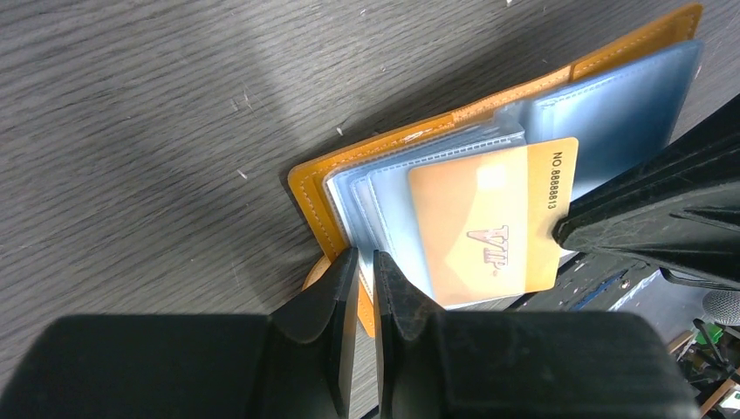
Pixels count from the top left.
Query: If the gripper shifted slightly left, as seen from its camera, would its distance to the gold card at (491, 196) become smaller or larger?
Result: Larger
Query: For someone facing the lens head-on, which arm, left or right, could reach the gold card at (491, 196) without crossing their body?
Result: Left
